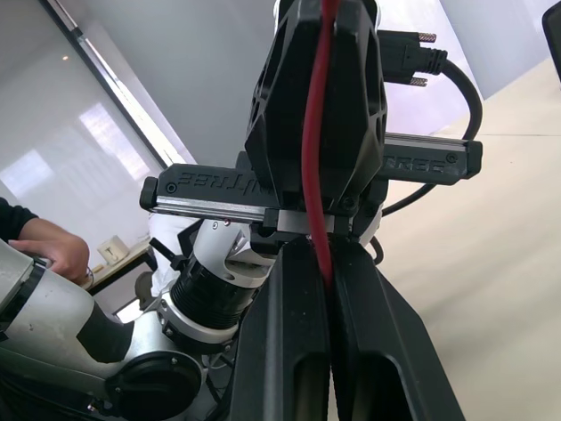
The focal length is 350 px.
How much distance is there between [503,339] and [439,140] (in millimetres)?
168

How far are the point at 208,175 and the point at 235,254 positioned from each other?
113 millimetres

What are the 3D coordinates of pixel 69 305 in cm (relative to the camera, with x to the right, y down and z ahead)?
(-14.8, 6.7, 24.3)

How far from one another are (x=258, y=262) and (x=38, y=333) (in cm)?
15.1

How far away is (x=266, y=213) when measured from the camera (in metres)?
0.111

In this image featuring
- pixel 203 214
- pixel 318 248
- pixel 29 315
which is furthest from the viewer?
pixel 29 315

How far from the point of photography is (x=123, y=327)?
10.62 inches

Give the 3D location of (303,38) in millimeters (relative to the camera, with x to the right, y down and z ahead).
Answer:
(4, -30, 60)

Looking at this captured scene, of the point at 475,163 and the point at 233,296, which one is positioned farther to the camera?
the point at 233,296

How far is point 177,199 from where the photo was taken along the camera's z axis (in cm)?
11.8

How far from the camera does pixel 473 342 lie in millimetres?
232

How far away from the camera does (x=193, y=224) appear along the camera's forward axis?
0.878 feet

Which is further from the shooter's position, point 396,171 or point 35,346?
point 35,346

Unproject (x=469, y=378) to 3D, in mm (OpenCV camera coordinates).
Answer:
(116, 103, 212)

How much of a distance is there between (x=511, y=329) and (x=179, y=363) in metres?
0.226

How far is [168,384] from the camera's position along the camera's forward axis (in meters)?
0.250

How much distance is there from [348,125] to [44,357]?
0.861 feet

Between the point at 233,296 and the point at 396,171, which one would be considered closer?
the point at 396,171

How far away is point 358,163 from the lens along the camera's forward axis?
78 mm

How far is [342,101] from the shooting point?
6.6cm

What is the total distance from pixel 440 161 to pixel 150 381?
0.237m

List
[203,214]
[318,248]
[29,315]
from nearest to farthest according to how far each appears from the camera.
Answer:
[318,248] < [203,214] < [29,315]

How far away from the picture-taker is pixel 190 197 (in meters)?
0.118
